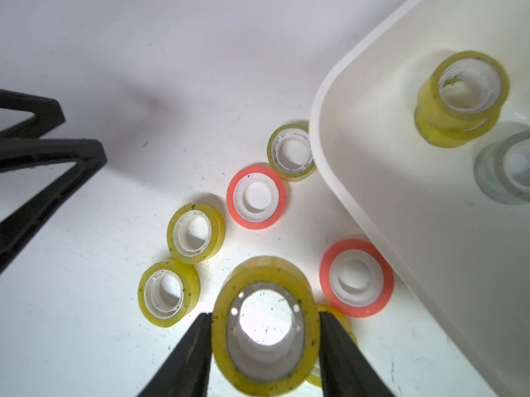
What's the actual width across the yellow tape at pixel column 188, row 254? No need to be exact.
5 cm
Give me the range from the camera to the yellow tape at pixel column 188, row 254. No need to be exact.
18 cm
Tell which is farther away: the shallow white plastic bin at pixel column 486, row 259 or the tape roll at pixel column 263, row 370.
The shallow white plastic bin
